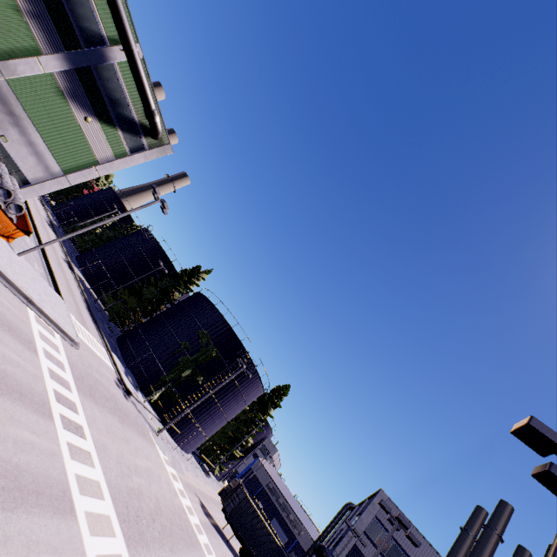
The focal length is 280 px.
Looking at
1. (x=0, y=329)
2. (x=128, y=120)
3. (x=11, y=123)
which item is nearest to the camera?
(x=0, y=329)

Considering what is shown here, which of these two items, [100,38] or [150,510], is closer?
[150,510]

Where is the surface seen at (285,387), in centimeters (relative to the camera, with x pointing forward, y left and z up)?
(4966, -116, -1947)

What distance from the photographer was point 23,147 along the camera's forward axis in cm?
2209

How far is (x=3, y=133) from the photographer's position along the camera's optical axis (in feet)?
68.9

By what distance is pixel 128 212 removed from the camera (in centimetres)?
2103

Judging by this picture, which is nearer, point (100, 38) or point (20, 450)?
point (20, 450)

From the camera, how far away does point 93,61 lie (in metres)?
21.9

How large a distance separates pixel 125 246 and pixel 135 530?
4320cm

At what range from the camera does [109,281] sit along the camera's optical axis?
4403cm

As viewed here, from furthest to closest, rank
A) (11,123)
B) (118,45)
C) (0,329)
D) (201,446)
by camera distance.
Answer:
(201,446) → (118,45) → (11,123) → (0,329)

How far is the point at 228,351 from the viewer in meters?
35.0

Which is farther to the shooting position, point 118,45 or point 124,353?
point 124,353

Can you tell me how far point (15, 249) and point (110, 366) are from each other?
1234cm

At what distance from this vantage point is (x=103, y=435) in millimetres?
14711

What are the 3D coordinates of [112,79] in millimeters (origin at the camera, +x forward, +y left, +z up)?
(23422, 13943, 16725)

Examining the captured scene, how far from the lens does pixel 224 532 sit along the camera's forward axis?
29.4 m

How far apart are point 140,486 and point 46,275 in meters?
19.1

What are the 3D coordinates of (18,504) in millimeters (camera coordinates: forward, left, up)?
(7188, 6705, -5829)

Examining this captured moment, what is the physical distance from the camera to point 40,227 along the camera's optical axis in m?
33.5

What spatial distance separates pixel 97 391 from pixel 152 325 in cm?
1929

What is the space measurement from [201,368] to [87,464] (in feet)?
72.8

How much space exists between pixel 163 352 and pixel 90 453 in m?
21.7
